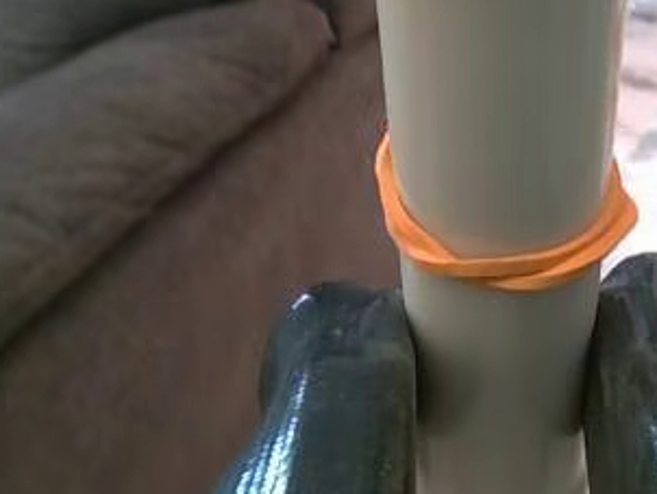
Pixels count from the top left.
- Which has the larger distance to the camera, the broom handle located at 494,140 or the point at 129,31?
- the point at 129,31
- Which has the larger distance to the camera, the point at 447,175 or the point at 564,451?
- the point at 564,451
- Give me the depth of the point at 512,388. Give it in mm.
- 88 mm
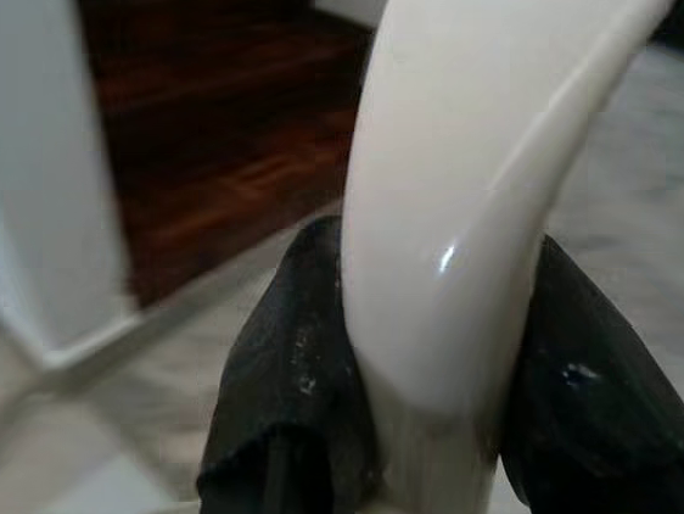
- Which has the larger distance to the camera, the point at 502,409 or the point at 9,306?
- the point at 9,306
- Which has the larger distance to the camera, the point at 95,208 or the point at 147,303?
- the point at 147,303
- Give me the depth of the point at 150,301. Give it in mm.
- 897 mm
